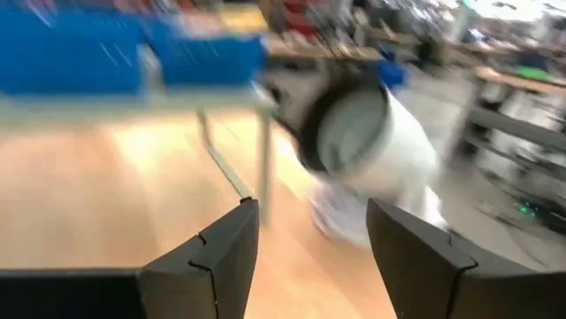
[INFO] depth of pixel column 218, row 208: 36.2 cm
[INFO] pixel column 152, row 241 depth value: 30.1 cm
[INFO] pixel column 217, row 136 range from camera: 54.9 cm
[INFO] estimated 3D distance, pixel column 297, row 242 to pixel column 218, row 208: 11.0 cm
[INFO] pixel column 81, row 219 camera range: 31.6 cm
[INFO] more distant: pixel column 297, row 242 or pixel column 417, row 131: pixel column 297, row 242
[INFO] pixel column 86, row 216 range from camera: 32.1 cm
